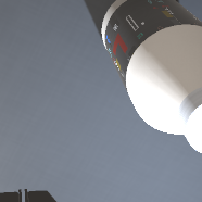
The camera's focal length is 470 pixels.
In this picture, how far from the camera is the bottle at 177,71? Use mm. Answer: 242 mm
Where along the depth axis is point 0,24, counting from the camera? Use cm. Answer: 33.8 cm
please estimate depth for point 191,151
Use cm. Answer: 41.2 cm
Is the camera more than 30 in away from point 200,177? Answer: no
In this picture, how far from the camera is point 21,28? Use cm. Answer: 34.2 cm
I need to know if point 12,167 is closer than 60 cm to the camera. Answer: yes
